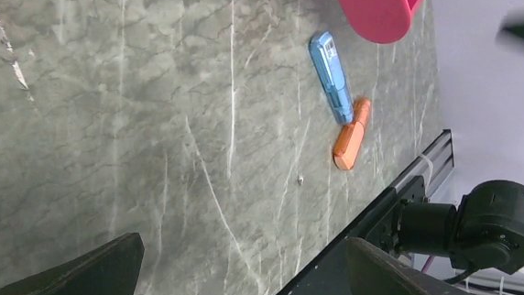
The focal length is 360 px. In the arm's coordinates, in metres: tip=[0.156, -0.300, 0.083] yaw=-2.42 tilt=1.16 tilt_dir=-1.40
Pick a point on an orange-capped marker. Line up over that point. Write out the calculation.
Orange-capped marker: pixel (348, 143)
Going straight down, the gripper lands at: (147, 233)
Gap right in the picture ≈ 0.200 m
Gap up in the picture ≈ 0.076 m
Picture right, in the arm's axes = (cos(yaw), sin(yaw)) = (cos(-2.42), sin(-2.42)) = (-0.751, -0.661)
Picture up, in the arm's axes = (-sin(yaw), cos(yaw)) = (0.661, -0.751)
Move = gap right · picture right + gap up · picture up = 0.200 · (-0.751, -0.661) + 0.076 · (0.661, -0.751) = (-0.100, -0.189) m
New position = tip + move = (0.156, -0.300) + (-0.100, -0.189) = (0.056, -0.489) m
Distance to move = √((-0.100)² + (-0.189)²) = 0.214 m
Lined up before moving (within 0.02 m)? 0.214 ≥ 0.02, so no
